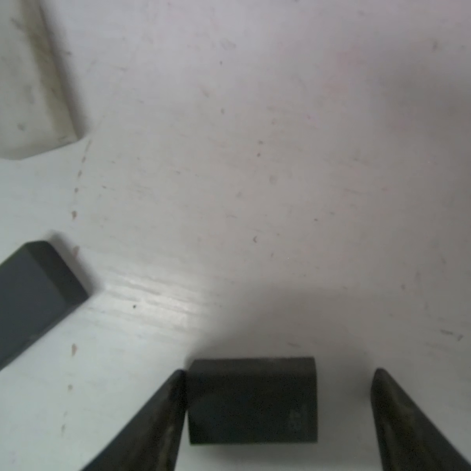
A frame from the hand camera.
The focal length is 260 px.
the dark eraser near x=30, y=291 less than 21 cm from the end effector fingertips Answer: yes
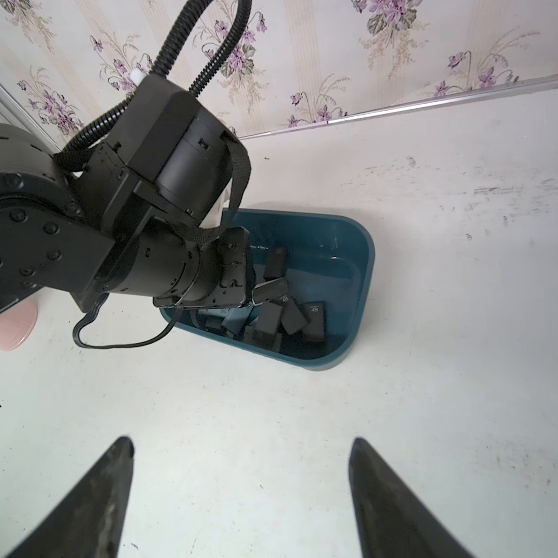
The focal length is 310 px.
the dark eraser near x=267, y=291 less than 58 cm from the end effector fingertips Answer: yes
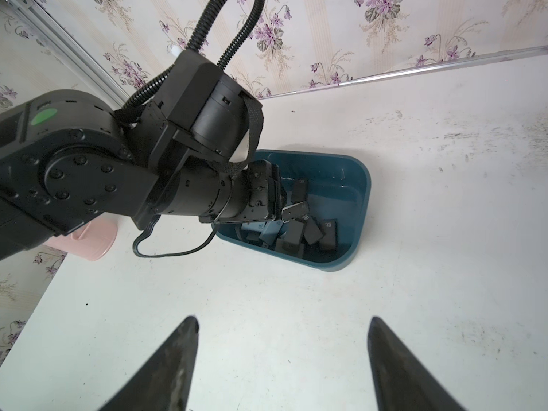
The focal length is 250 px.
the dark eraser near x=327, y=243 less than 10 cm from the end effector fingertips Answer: no
